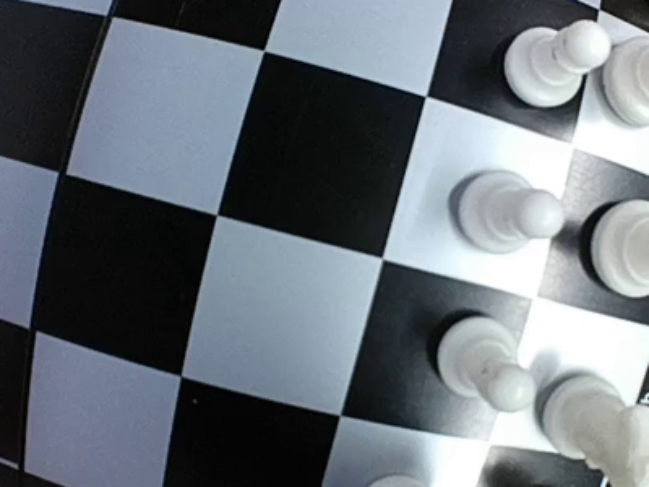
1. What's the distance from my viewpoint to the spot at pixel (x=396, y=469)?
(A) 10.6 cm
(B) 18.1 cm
A
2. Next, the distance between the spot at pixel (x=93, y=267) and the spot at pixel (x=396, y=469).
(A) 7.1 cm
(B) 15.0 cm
A
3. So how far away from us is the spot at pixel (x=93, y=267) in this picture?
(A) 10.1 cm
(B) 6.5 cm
A
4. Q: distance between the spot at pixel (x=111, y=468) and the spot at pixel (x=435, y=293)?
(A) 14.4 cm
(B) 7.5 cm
B
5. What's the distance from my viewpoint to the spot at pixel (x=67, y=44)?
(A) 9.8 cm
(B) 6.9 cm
A
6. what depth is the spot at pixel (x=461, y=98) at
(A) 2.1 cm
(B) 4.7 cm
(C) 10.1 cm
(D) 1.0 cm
C
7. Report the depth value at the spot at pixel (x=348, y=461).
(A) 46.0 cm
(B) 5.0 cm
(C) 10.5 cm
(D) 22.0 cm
C
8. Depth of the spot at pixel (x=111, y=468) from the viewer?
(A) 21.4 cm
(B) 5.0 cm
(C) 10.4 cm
C
